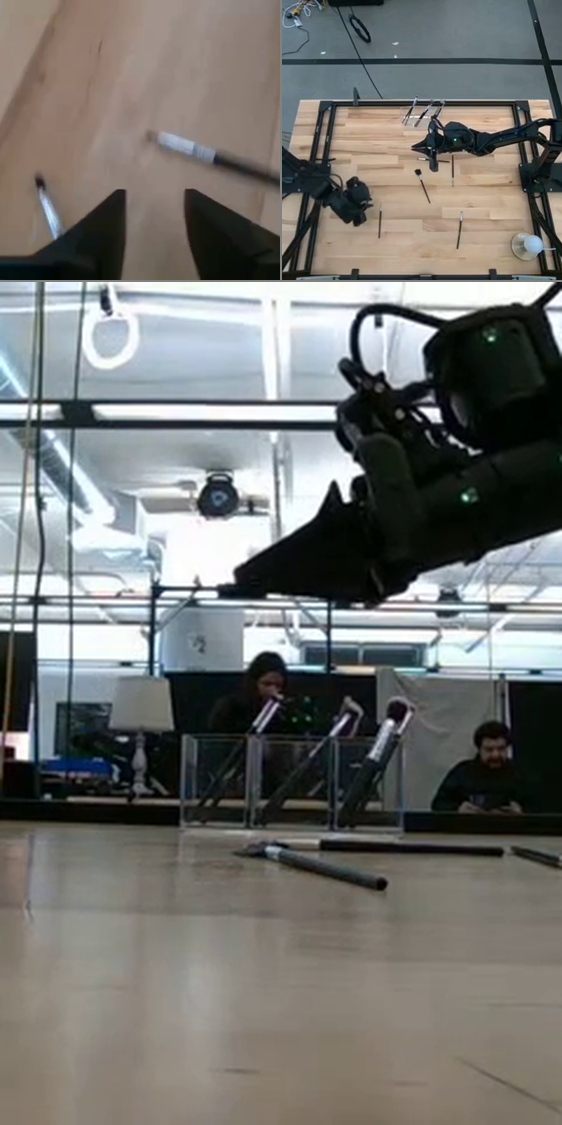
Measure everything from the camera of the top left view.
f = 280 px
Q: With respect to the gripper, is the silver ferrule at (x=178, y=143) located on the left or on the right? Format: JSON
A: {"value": "right"}
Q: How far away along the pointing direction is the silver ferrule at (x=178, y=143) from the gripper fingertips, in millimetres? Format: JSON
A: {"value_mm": 45}
